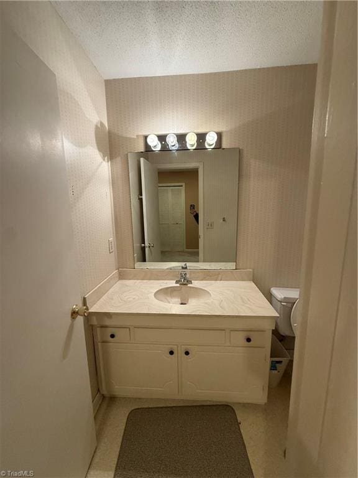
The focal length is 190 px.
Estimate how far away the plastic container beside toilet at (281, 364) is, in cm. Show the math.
Opposite edges: (274, 334), (271, 388)
Physical size ≈ 39.5 cm
Size in the image = √((274 - 271)² + (388 - 334)²) = 54 px
Distance from the camera = focal length · physical size / size in the image = 190 · 39.5 / 54 = 139.0 cm
